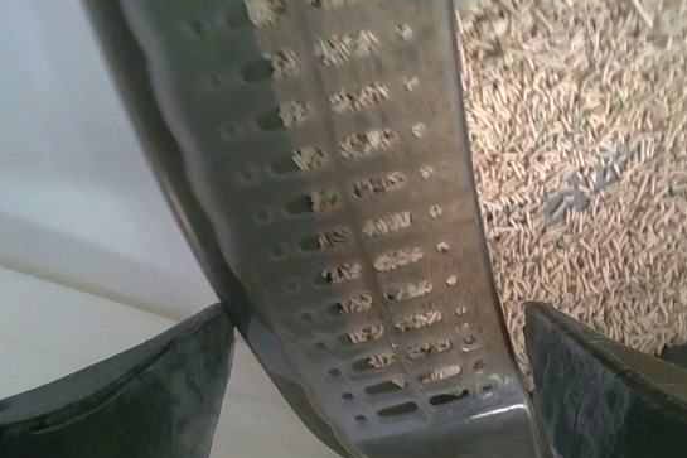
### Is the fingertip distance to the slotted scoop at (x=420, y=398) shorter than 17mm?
nope

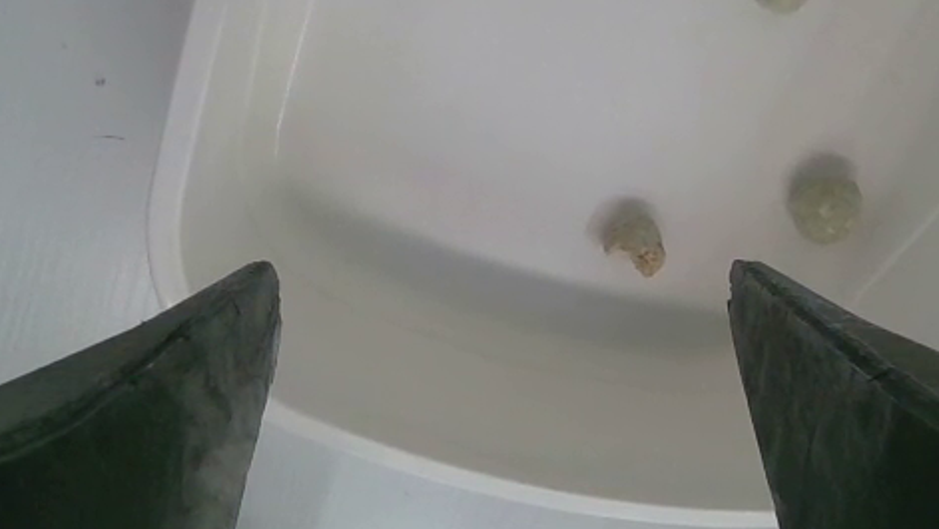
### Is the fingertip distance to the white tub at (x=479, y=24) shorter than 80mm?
nope

